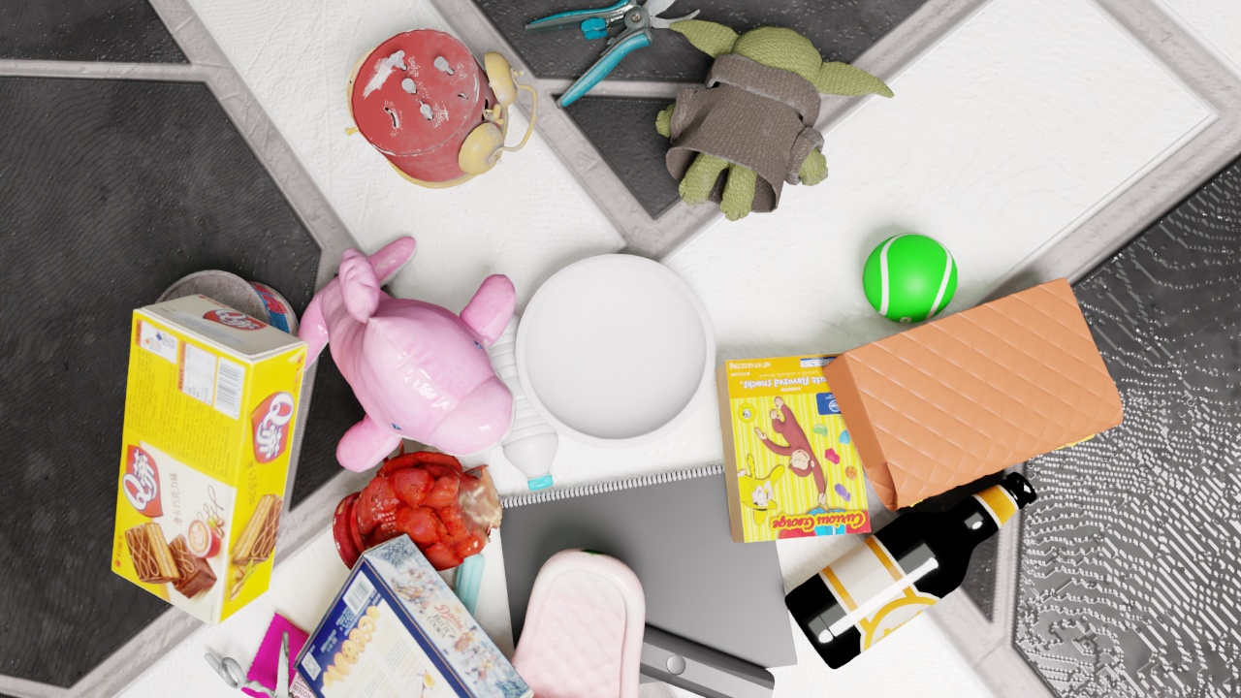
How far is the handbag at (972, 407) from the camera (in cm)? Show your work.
Edges: (852, 442), (1097, 347)
Actual span ≈ 18.1 cm
Span in the image = sqrt((1097 - 852)^2 + (442 - 347)^2) = 263 px
Focal length ≈ 890 px
Distance from the camera = focal length * actual span / span in the image = 890 * 18.1 / 263 = 61.3 cm
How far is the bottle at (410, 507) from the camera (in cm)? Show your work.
Edges: (335, 509), (503, 509)
Actual span ≈ 12.7 cm
Span in the image = 503 - 335 = 168 px
Distance from the camera = focal length * actual span / span in the image = 890 * 12.7 / 168 = 67.3 cm
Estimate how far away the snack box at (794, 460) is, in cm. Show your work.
Edges: (781, 357), (797, 538)
Actual span ≈ 13.0 cm
Span in the image = sqrt((797 - 781)^2 + (538 - 357)^2) = 182 px
Distance from the camera = focal length * actual span / span in the image = 890 * 13.0 / 182 = 63.6 cm
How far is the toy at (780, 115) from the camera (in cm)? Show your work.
Edges: (677, 95), (893, 95)
Actual span ≈ 16.5 cm
Span in the image = 893 - 677 = 216 px
Distance from the camera = focal length * actual span / span in the image = 890 * 16.5 / 216 = 68.0 cm
